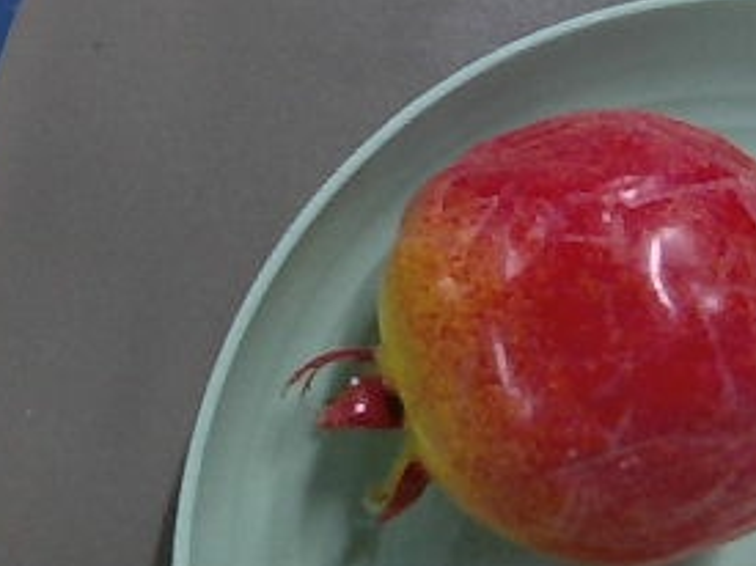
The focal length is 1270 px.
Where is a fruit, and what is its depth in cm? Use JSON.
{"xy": [617, 353], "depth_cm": 19.1}
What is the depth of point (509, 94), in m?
0.250
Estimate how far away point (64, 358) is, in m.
0.266
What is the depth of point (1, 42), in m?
0.282
